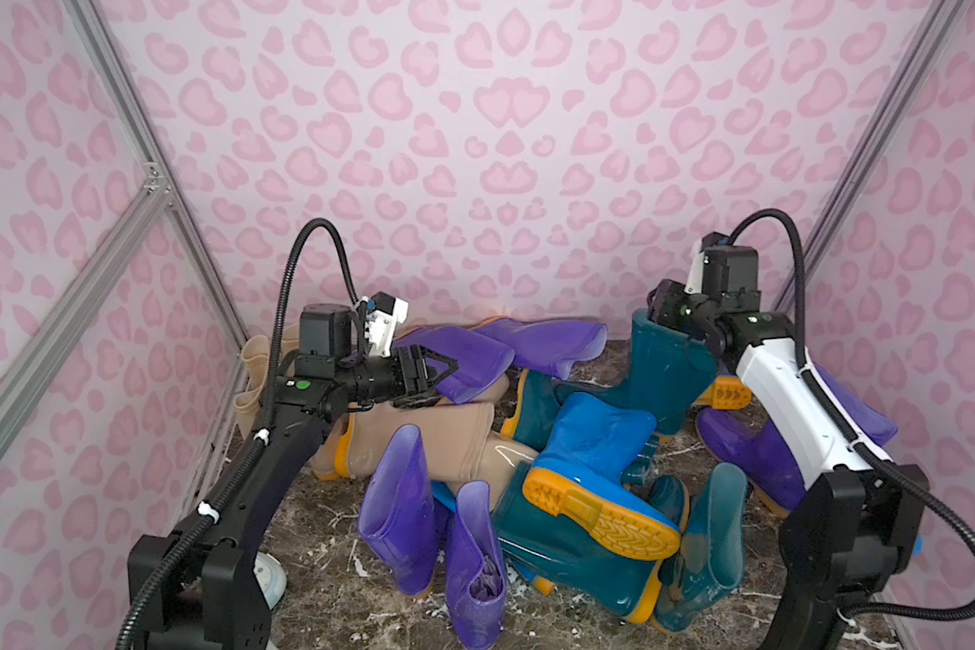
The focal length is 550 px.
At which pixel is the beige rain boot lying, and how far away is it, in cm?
(462, 443), 94.4 cm
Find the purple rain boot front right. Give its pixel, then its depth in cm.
(474, 544), 65.2 cm
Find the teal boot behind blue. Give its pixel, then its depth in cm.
(537, 400), 104.3 cm
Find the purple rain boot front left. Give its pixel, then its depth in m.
(404, 529), 0.681 m
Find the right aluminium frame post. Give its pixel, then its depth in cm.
(885, 146), 90.0 cm
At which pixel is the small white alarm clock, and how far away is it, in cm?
(269, 573), 86.9 cm
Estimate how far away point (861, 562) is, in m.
0.51
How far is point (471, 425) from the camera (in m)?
0.95
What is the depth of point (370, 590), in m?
0.88
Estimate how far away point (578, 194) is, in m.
1.01
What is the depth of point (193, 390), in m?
1.09
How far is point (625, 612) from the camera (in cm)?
80.5
